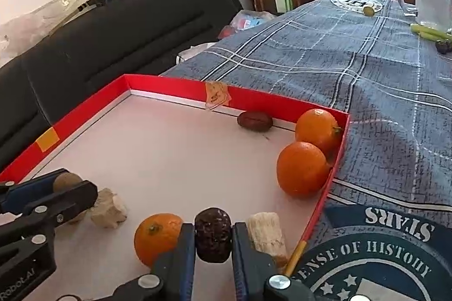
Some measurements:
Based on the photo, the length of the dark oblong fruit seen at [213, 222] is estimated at 0.026 meters.
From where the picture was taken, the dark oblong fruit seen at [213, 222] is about 0.118 meters away.
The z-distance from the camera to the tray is 0.232 meters.
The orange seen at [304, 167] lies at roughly 0.148 meters from the camera.
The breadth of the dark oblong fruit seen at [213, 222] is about 0.016 meters.
